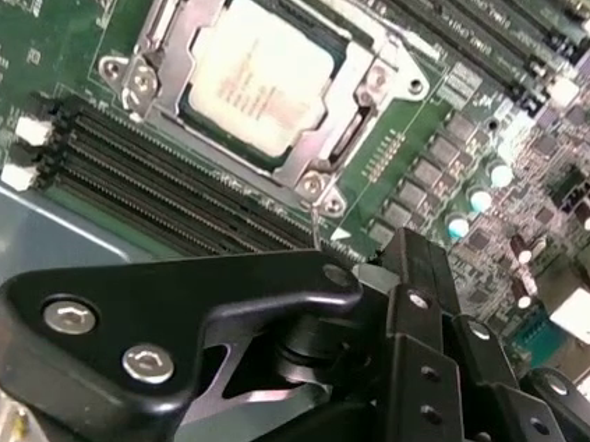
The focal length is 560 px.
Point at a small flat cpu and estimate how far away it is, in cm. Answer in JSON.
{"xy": [261, 71], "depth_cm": 18.9}
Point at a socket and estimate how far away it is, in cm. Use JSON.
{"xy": [180, 98], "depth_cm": 19.6}
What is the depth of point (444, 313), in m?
0.12
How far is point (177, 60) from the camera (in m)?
0.19
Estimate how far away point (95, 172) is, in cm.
21.5
